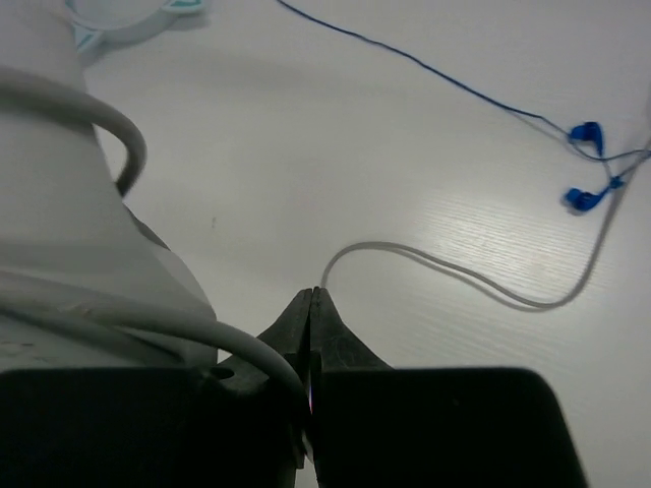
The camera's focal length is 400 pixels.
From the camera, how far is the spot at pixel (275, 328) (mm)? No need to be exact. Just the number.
104

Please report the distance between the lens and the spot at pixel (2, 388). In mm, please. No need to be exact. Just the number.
33

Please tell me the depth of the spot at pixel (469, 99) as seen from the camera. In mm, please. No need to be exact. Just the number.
374

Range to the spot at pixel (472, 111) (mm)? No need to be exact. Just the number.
371

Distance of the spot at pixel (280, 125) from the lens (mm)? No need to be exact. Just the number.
402

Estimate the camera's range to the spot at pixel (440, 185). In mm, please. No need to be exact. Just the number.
359

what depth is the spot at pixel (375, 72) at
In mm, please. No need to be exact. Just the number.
398

